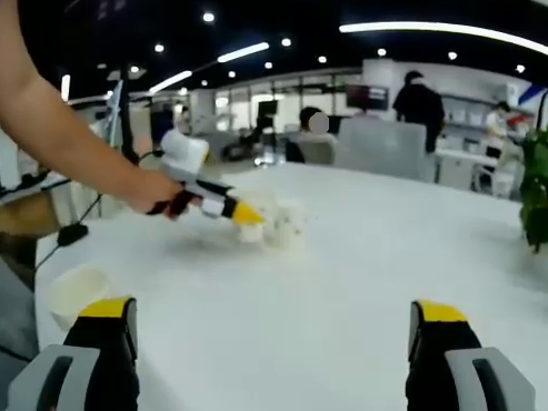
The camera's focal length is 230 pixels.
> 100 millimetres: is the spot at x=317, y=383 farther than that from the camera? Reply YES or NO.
YES
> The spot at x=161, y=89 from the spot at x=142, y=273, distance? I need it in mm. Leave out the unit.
6371
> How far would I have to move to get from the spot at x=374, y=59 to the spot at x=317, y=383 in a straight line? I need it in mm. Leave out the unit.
5595
